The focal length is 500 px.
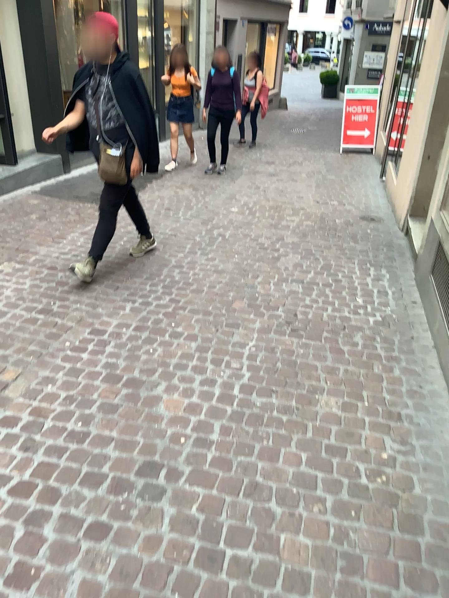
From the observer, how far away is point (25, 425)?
217 cm

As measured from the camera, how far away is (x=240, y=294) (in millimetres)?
3506

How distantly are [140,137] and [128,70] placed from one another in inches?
17.5

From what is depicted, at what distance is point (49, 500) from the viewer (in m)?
1.80

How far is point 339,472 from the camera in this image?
1965mm

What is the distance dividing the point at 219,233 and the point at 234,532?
330 centimetres

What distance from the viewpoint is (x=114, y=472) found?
194cm

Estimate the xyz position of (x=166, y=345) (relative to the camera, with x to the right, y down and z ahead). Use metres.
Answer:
(-0.33, 0.30, 2.83)

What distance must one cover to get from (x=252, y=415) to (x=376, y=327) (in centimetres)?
123

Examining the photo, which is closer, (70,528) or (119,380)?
(70,528)

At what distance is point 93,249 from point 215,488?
218 centimetres

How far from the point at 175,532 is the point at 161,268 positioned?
2435 millimetres

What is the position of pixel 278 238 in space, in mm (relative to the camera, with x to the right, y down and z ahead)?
(509, -505, 4629)

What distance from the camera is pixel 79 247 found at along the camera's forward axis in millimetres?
4156

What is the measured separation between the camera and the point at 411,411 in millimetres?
2344

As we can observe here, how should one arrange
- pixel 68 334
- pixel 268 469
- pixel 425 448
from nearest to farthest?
pixel 268 469 < pixel 425 448 < pixel 68 334

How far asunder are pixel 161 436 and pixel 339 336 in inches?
53.0

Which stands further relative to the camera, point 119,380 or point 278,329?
point 278,329

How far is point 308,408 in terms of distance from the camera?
2342 millimetres

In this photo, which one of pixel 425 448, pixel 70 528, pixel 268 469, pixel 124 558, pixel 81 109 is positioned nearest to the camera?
pixel 124 558

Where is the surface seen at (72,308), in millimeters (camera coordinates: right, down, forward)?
(-970, 102, 3199)

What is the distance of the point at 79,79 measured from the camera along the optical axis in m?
3.48

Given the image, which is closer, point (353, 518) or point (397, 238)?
point (353, 518)
